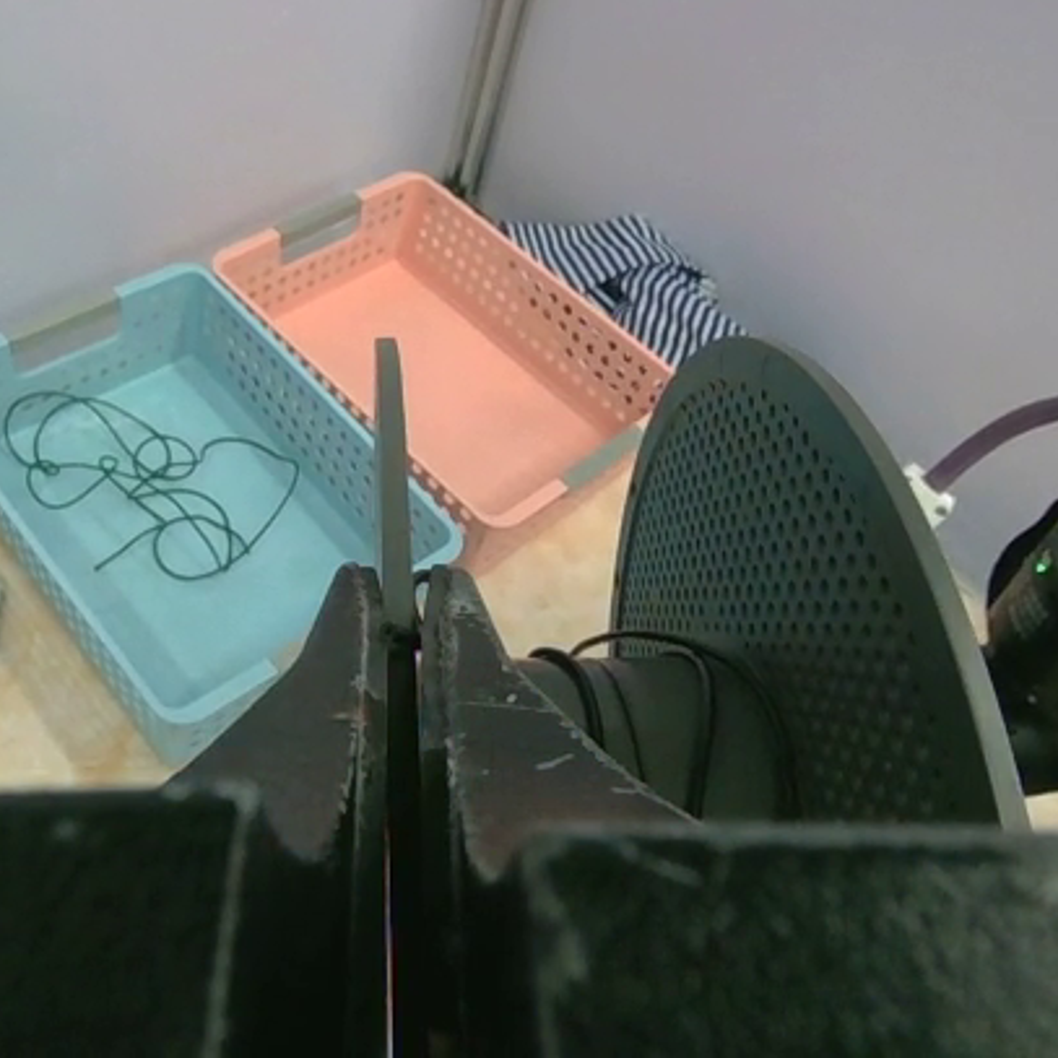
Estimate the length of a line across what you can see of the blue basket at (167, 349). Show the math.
True span ~ 21.9 cm
Edges: (35, 578), (314, 378)
Span in pixels = sqrt((314 - 35)**2 + (578 - 378)**2) = 343 px
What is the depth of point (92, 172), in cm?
75.6
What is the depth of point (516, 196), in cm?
106.5
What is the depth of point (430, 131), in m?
1.02
